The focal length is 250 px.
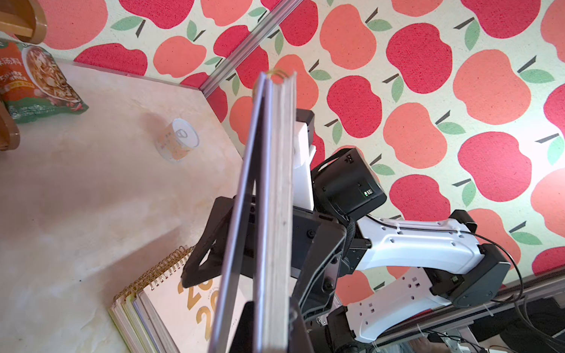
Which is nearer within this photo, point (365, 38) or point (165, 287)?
point (165, 287)

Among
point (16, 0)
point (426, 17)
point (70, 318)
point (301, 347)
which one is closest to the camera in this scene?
point (301, 347)

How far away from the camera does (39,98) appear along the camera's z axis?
343mm

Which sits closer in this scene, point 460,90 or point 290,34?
point 460,90

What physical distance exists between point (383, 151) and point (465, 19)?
1.218 feet

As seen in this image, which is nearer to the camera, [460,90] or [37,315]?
[37,315]

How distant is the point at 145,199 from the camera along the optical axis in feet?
1.463

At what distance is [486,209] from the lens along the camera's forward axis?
30.14 inches

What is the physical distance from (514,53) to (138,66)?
0.959m

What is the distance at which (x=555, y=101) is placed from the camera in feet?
2.220

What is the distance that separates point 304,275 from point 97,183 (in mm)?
372

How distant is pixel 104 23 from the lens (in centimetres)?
47.4

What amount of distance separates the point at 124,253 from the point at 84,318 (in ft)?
0.305

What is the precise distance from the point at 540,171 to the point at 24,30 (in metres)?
1.054

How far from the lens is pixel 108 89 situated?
0.503 m

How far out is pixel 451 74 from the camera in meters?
0.717

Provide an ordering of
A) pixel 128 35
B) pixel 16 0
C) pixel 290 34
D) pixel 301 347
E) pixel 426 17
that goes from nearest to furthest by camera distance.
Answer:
pixel 301 347 < pixel 16 0 < pixel 128 35 < pixel 426 17 < pixel 290 34

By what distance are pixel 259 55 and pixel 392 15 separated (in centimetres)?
41.4

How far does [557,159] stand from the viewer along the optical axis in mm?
700

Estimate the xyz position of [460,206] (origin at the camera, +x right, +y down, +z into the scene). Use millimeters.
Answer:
(510, 79, 779)

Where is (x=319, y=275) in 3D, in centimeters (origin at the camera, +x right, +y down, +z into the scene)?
(2.8, 7.1, 20.1)

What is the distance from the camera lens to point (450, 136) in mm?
746

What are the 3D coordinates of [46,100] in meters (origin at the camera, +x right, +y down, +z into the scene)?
(-0.356, -0.108, 0.352)
